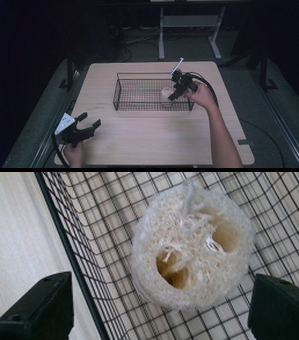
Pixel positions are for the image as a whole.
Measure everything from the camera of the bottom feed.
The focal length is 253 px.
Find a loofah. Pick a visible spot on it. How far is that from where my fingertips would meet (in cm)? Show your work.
Where the fingertips would meet: pixel (156, 282), depth: about 11.2 cm
Loofah: pixel (192, 253), depth: about 12.6 cm
Ahead = object depth - fingertip depth = 12.6 - 11.2 = 1.4 cm
Right of the fingertips: about 1.9 cm
Down from the fingertips: about -1.4 cm
Straight-line distance = sqrt(ahead^2 + right^2 + down^2) = sqrt(1.4^2 + 1.9^2 + (-1.4)^2) = 2.7 cm
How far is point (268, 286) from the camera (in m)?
0.085
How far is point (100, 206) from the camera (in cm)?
21.6
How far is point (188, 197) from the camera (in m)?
0.117
